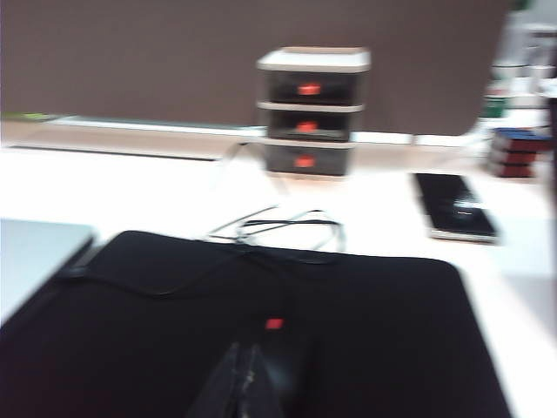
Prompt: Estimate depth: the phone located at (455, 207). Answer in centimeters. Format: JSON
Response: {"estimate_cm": 47.0}

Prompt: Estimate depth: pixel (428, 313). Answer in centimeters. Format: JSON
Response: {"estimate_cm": 31.7}

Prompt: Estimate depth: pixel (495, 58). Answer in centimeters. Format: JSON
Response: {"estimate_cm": 59.0}

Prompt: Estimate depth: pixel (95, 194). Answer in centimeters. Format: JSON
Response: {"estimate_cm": 51.7}

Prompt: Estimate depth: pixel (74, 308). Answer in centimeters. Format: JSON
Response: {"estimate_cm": 32.3}

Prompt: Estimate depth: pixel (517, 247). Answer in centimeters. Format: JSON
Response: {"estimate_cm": 41.4}

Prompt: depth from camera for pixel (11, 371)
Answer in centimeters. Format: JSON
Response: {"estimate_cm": 26.8}

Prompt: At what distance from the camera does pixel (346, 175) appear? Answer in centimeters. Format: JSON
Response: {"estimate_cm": 55.4}

